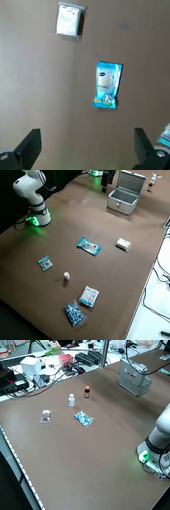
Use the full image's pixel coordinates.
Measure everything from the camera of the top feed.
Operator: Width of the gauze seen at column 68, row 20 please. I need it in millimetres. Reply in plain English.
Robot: It's about 90 mm across.
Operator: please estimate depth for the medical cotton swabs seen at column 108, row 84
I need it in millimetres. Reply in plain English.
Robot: It's about 608 mm away.
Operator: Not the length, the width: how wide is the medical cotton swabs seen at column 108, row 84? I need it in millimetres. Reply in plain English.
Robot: That'd be about 88 mm.
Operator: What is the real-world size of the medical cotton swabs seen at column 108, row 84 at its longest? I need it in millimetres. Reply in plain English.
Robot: Somewhere around 175 mm.
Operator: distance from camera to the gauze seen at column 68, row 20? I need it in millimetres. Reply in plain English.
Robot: It's roughly 548 mm from the lens.
